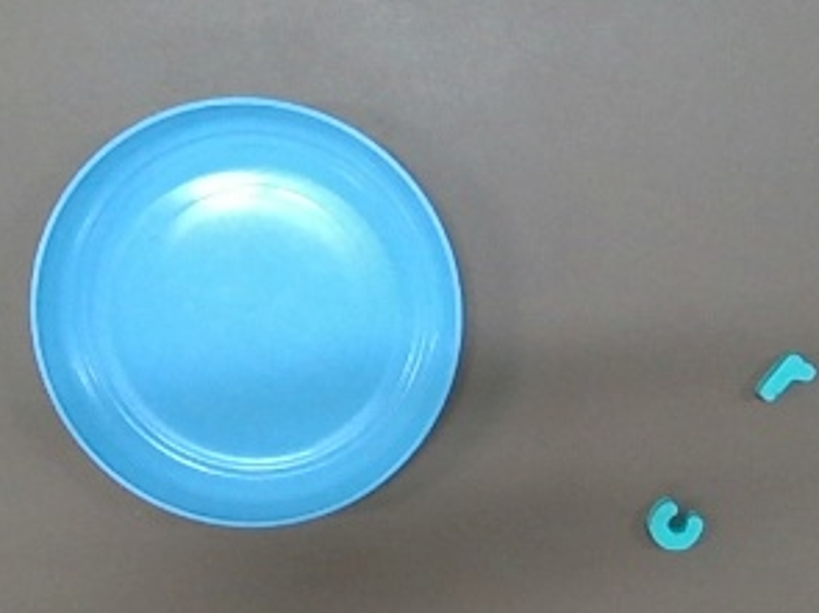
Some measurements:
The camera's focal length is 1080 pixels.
### Width across the blue plate, please. Give it in m.
Around 0.198 m

